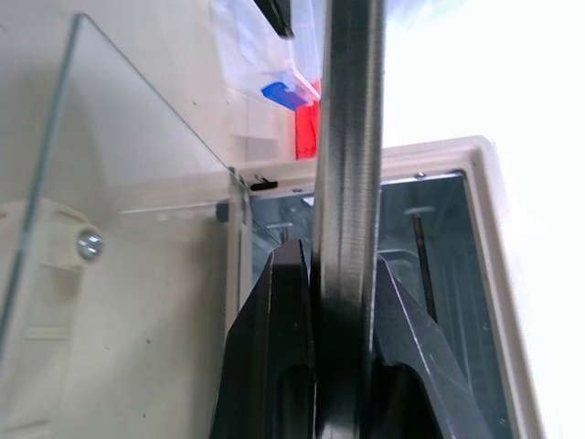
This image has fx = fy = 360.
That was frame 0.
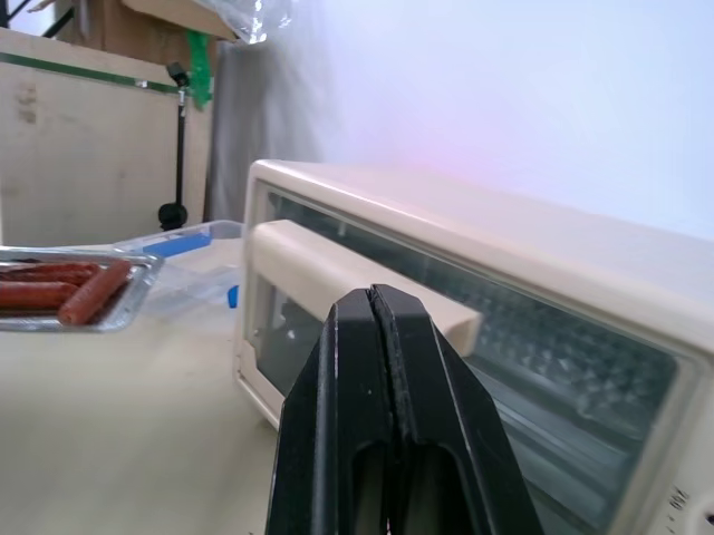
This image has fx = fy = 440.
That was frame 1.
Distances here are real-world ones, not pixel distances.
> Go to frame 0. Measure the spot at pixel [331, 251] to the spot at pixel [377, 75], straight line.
approximately 3.0 cm
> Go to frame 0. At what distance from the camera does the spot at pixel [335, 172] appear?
approximately 6.1 cm
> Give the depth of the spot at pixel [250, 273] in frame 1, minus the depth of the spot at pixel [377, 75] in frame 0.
25.5 cm
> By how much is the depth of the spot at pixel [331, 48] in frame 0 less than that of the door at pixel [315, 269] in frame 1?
16.2 cm
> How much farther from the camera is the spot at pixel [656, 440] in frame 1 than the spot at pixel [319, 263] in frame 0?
11.3 cm
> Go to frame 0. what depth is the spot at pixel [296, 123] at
approximately 61.7 cm
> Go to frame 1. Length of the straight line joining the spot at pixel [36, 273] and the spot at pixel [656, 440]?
approximately 52.7 cm
